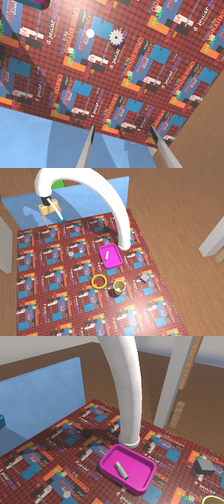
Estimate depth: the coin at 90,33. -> The coin at 90,33 is at a depth of 264 mm.
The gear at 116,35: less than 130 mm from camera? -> no
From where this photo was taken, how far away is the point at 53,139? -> The depth of the point at 53,139 is 381 mm.
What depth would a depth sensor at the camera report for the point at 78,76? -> The point at 78,76 lies at roughly 299 mm from the camera.
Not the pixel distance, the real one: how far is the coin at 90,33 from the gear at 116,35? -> Straight-line distance, the coin at 90,33 to the gear at 116,35: 73 mm.
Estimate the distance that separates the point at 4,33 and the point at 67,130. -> A straight line from the point at 4,33 to the point at 67,130 would be 402 mm long.
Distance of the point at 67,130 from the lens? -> The range from the camera to the point at 67,130 is 446 mm.
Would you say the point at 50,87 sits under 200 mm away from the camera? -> no
